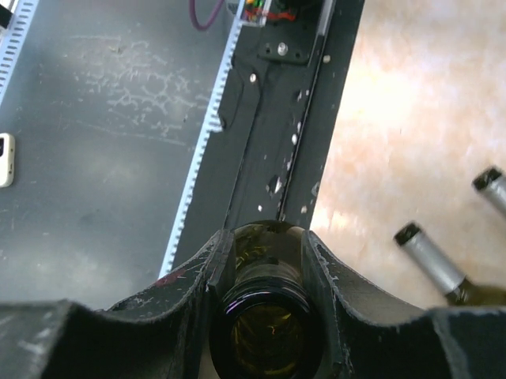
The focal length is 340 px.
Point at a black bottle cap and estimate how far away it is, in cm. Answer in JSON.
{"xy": [492, 174], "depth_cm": 32.0}
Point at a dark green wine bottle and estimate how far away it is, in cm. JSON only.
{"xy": [266, 332], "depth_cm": 9.7}
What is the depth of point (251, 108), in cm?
44.3
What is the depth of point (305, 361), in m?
0.095
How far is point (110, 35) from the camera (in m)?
0.507
